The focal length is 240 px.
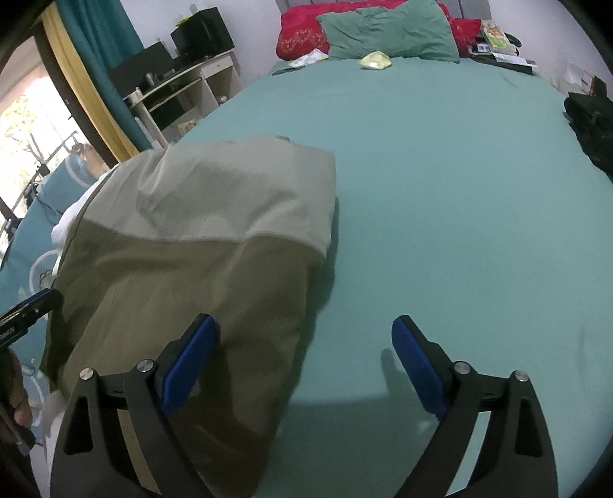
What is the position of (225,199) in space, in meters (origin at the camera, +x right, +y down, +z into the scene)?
(-0.052, -0.036, 0.148)

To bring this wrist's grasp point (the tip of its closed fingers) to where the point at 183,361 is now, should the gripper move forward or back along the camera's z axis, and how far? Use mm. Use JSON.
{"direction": "back", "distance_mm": 55}

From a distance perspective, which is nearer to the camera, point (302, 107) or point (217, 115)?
point (302, 107)

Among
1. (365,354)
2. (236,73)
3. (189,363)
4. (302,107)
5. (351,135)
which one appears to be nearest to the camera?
(189,363)

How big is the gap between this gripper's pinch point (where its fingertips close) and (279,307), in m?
0.018

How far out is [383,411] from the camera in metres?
0.116

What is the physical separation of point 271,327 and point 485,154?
12.30 inches

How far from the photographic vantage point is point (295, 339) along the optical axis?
0.424ft

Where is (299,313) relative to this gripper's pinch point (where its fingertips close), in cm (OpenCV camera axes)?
(-0.3, -0.3, 0.1)

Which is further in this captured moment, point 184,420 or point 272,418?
point 272,418

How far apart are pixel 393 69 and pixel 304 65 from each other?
521 millimetres

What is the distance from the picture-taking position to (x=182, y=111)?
1.379 metres

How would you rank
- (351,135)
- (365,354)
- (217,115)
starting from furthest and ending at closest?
(217,115)
(351,135)
(365,354)

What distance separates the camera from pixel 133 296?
5.77 inches

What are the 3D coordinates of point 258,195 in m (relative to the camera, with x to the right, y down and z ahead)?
(-0.028, -0.036, 0.141)

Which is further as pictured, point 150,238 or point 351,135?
point 351,135

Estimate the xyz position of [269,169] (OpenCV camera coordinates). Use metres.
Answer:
(-0.022, -0.054, 0.146)

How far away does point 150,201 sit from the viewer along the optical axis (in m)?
0.167

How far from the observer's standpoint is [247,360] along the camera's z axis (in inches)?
4.32

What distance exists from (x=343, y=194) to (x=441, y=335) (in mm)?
164

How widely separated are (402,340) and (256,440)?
9.6 cm

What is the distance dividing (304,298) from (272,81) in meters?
0.930

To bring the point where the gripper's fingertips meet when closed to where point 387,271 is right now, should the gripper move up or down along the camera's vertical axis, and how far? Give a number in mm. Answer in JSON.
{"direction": "up", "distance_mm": 23}

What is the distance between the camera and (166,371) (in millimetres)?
65

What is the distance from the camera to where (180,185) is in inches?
6.18

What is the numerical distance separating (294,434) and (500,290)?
0.179m

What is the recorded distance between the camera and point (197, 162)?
0.154 meters
